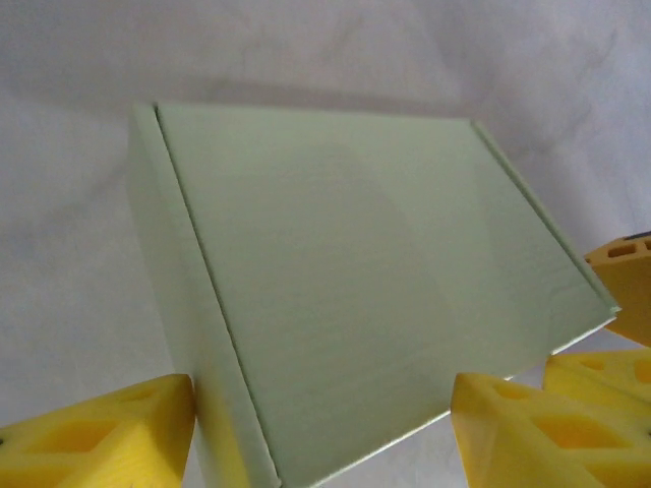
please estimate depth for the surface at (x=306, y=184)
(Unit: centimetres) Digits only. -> 11.7
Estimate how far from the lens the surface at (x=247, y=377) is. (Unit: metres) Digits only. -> 0.083
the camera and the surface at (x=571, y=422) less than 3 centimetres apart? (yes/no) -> No.
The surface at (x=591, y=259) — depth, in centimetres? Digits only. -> 16.8
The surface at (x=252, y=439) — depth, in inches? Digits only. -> 3.0
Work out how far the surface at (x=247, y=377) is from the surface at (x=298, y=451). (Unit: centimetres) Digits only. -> 1.8
